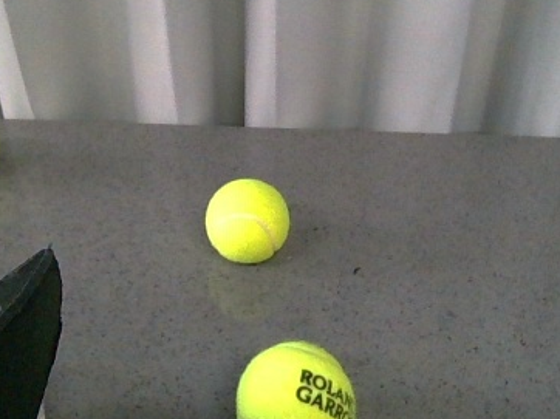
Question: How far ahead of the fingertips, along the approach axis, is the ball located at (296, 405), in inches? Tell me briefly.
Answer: Looks like 5.4 in.

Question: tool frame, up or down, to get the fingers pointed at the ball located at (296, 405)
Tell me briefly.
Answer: Move down.

